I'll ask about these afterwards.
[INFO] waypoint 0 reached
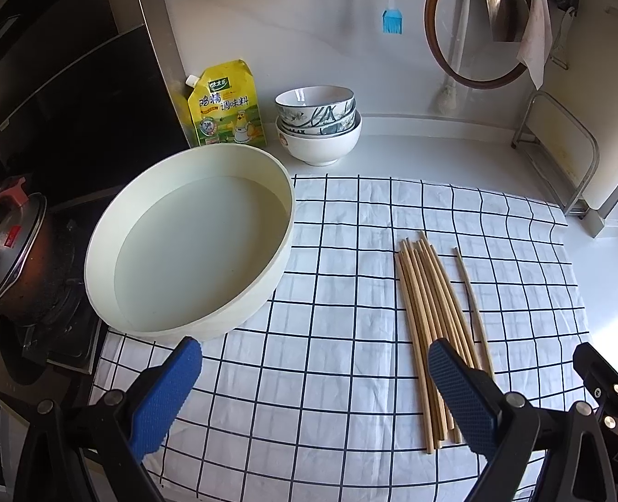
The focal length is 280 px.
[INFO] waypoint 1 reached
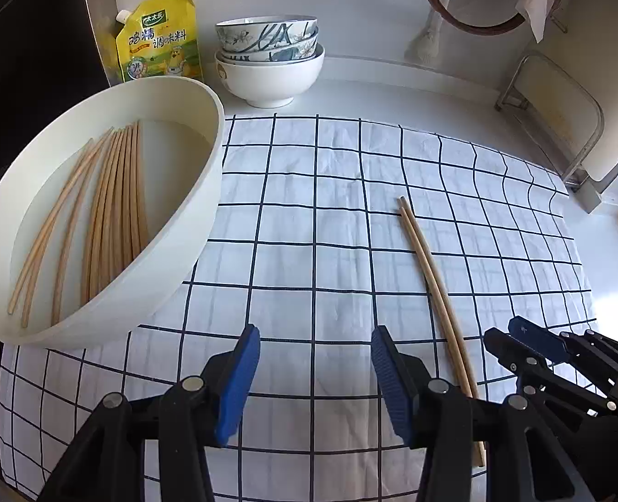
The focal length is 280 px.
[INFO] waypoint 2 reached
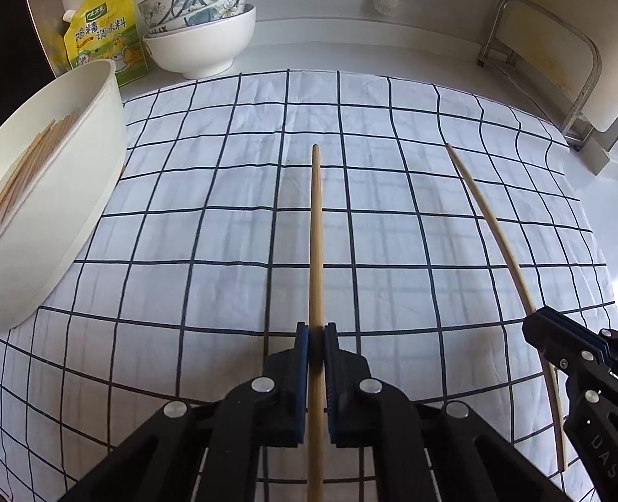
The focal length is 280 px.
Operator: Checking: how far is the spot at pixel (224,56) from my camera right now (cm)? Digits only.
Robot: 23.4
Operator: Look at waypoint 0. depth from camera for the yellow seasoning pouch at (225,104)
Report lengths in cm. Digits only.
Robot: 41.6
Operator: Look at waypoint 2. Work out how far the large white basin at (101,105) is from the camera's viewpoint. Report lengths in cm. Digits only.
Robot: 12.4
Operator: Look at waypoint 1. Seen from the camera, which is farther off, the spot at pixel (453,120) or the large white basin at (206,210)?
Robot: spot at pixel (453,120)
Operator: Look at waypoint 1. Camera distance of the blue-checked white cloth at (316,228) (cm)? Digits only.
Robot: 22.4
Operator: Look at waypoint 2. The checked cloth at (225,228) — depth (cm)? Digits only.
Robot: 16.0
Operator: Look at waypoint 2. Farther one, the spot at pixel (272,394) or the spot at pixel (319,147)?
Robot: spot at pixel (319,147)
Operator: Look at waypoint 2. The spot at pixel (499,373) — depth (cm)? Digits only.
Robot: 11.8
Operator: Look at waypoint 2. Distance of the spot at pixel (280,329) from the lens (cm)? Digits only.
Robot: 13.4
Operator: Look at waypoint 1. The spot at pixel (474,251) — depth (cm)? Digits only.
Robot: 22.6
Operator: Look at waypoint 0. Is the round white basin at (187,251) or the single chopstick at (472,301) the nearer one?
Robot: single chopstick
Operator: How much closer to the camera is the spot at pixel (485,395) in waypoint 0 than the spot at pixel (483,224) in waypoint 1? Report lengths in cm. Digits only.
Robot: 18.0
